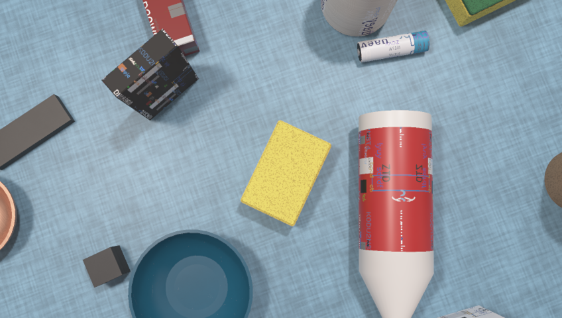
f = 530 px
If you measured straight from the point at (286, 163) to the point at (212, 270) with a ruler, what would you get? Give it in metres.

0.131 metres

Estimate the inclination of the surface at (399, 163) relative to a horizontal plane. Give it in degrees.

6°

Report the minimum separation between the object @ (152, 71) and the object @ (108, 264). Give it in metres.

0.130 metres

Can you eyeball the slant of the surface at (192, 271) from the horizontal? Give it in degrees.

0°

